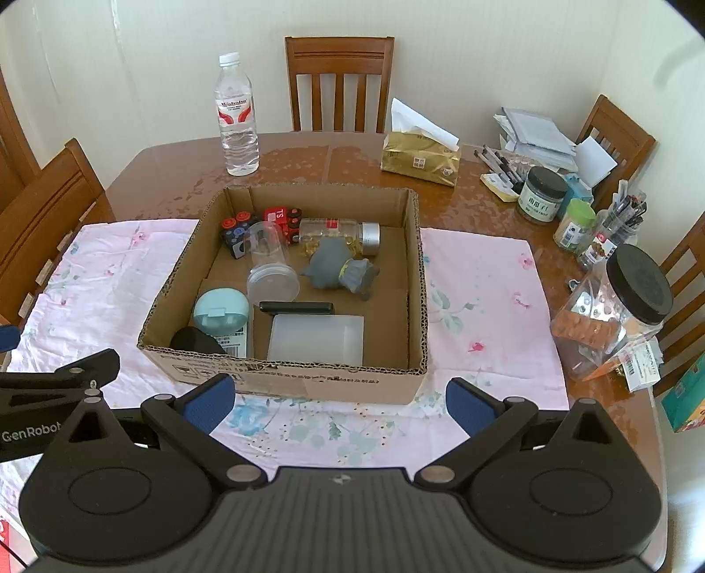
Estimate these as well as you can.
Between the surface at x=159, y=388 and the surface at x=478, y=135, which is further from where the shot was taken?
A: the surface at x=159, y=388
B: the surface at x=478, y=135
B
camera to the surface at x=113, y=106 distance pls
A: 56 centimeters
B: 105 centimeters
B
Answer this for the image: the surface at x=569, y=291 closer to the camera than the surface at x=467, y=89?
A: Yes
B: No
A
